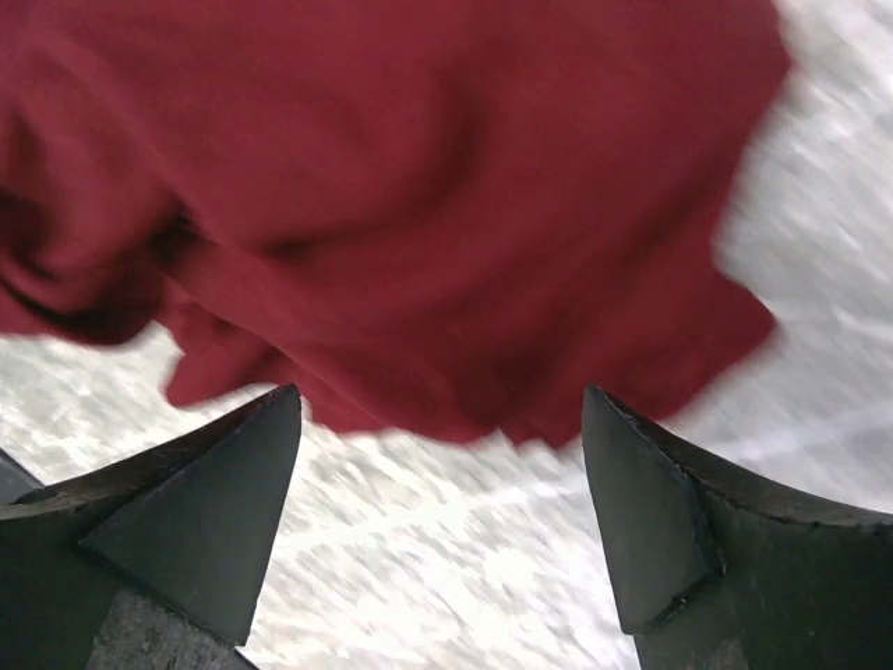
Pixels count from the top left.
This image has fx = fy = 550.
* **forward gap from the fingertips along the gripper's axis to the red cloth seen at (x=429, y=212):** 2.3 cm.
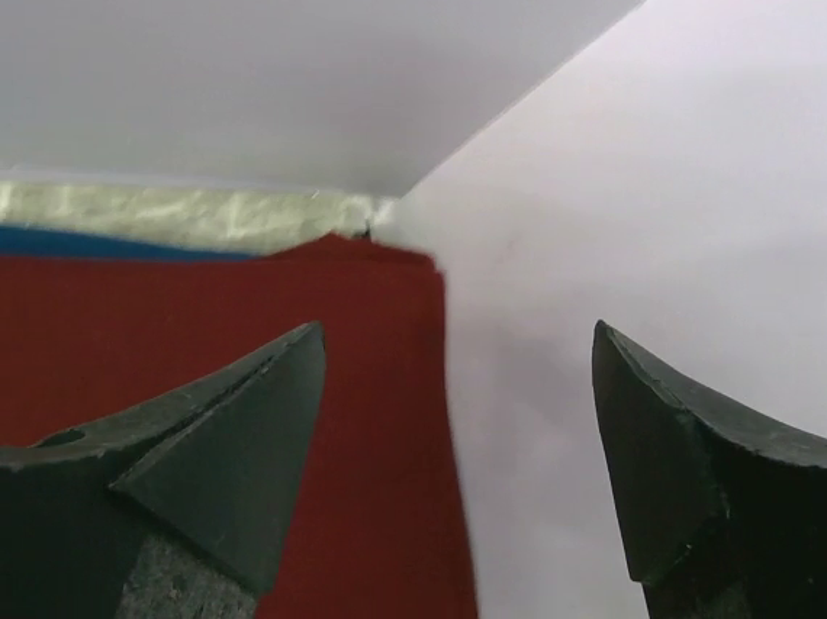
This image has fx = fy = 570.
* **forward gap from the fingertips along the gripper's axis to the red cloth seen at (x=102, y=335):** 5.0 cm.
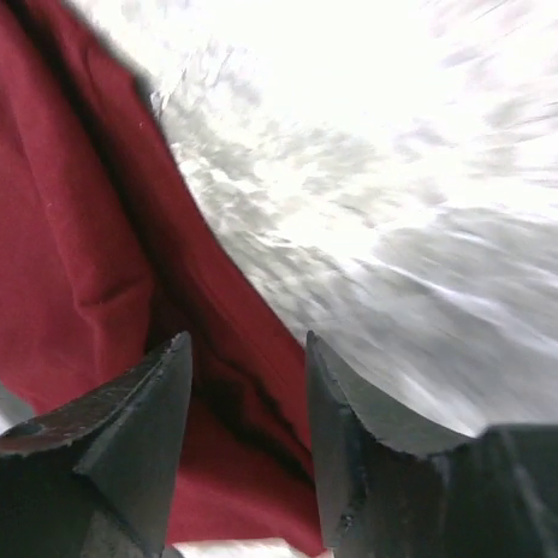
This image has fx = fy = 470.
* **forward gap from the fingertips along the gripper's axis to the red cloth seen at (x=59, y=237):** 3.6 cm.
